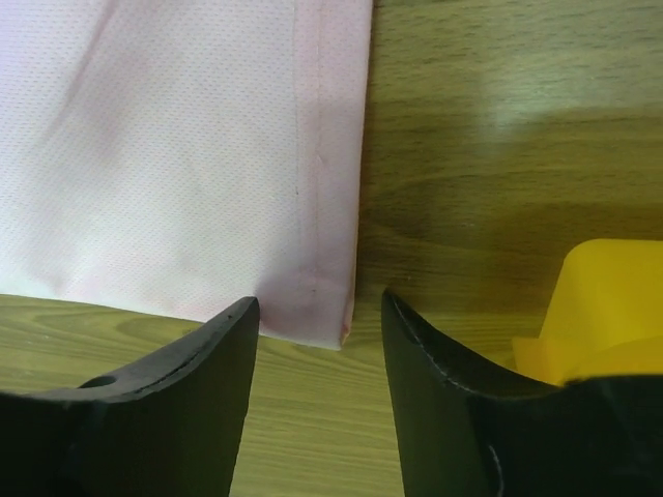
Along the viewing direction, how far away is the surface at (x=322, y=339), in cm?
16.7
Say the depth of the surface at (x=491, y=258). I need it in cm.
13.1
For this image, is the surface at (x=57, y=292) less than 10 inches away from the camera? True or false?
true
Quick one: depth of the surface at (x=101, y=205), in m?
0.144
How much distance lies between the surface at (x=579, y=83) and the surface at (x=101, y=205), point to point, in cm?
15.0
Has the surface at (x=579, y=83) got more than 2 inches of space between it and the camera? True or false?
true
